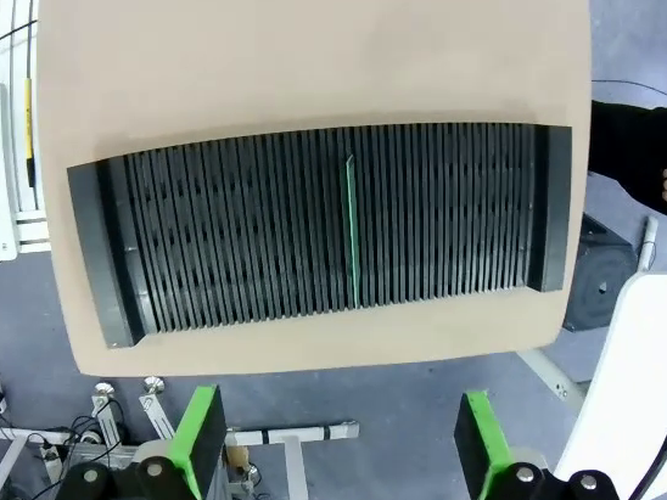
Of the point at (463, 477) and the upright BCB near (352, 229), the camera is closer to the upright BCB near (352, 229).
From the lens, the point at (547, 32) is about 15.8 inches away.
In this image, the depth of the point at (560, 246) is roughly 16.8 inches.
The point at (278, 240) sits 15.8 inches from the camera.
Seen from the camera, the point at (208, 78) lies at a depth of 14.7 inches.
